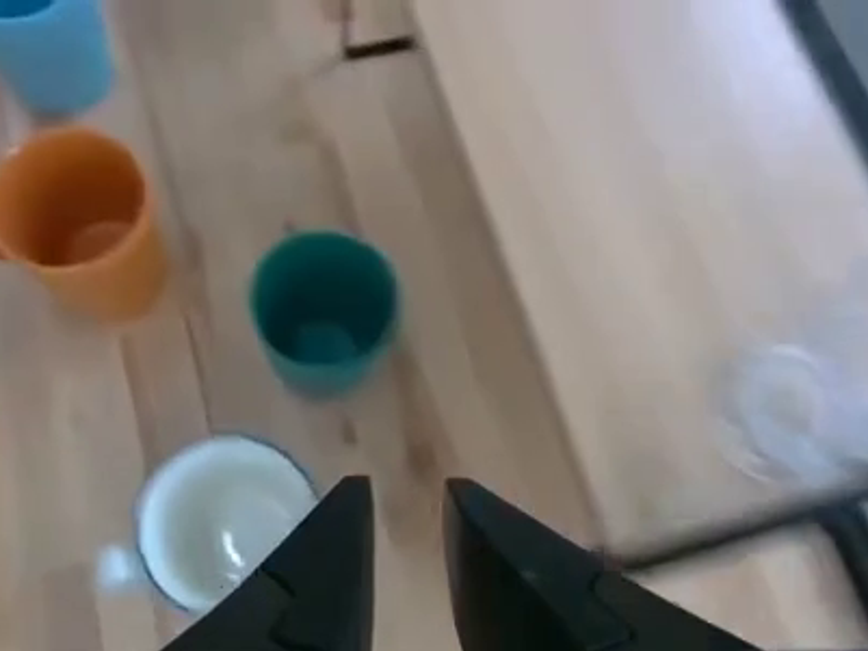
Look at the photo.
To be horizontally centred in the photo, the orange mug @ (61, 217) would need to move right.
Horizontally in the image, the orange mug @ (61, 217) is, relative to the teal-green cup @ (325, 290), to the left.
